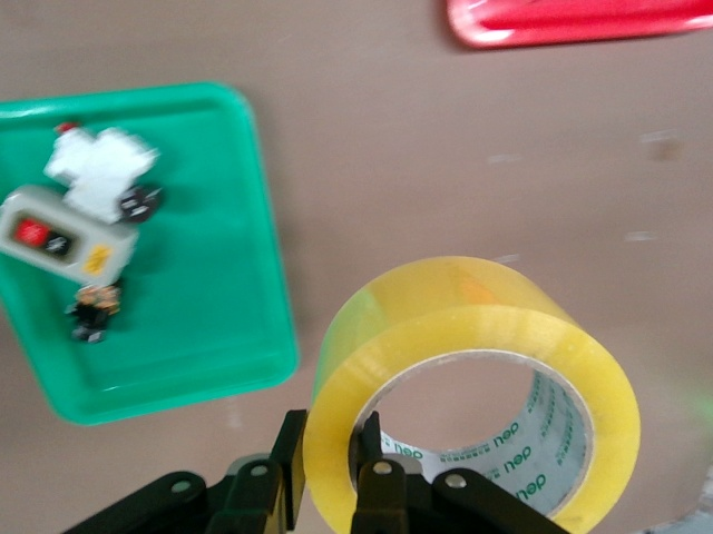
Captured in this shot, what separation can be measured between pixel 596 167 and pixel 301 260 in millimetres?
377

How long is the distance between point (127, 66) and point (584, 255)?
0.565 m

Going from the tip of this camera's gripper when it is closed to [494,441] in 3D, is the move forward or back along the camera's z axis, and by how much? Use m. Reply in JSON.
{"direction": "forward", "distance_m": 0.022}

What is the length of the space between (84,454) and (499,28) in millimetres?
674

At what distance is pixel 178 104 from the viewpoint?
395 mm

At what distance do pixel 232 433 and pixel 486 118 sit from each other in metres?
0.492

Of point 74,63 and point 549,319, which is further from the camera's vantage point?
point 74,63

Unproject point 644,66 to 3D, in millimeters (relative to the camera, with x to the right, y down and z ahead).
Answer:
(326, -236, 491)

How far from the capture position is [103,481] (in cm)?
53.9

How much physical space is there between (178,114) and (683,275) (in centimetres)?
69.1

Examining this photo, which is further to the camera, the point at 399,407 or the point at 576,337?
the point at 399,407

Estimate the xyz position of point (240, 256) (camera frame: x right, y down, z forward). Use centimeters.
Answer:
(-13.0, -1.7, 47.0)

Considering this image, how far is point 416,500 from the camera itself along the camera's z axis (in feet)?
0.362

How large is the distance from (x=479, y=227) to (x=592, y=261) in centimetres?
18.0

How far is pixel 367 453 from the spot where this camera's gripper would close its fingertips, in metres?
0.038

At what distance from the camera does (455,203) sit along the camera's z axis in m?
0.504

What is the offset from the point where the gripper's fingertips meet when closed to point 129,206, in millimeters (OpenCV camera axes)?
(-195, -121, 218)

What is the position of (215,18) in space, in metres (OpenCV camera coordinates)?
(-0.131, -0.231, 0.389)

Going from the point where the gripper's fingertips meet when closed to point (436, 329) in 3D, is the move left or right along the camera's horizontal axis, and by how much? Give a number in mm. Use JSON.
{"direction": "right", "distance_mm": 32}

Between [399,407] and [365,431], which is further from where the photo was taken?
[399,407]

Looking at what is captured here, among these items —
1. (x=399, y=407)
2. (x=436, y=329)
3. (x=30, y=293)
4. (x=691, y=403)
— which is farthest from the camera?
(x=691, y=403)

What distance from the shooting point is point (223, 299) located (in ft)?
1.586

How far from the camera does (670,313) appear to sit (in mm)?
640

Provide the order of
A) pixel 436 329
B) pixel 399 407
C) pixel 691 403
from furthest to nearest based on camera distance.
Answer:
pixel 691 403, pixel 399 407, pixel 436 329

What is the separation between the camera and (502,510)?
97 mm

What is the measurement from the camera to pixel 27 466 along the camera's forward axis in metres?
0.510

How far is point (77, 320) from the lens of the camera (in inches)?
16.89
